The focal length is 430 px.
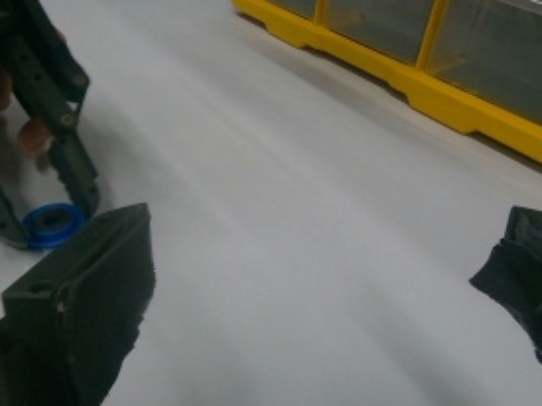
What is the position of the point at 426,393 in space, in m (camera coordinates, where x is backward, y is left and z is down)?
(-0.160, -0.059, 0.072)

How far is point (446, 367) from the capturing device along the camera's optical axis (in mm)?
169

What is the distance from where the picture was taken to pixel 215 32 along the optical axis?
444 millimetres

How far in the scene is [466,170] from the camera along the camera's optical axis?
0.915 ft

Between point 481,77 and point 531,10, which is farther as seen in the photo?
point 481,77

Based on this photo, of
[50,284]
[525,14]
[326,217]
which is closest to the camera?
[50,284]

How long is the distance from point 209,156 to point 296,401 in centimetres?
16.2

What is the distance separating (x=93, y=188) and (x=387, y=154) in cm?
18.4

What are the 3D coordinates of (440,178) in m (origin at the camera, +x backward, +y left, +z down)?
(-0.271, -0.108, -0.016)

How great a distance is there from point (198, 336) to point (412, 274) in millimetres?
105

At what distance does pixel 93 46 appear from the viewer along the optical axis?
1.297 feet

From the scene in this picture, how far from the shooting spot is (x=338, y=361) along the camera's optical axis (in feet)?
0.552

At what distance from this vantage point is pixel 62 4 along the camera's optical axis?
18.79 inches

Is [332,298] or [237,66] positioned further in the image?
[237,66]

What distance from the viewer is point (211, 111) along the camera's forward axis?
12.46 inches

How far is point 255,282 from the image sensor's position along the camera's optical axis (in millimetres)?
197

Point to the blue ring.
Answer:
[52, 223]

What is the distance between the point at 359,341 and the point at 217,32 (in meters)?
0.368
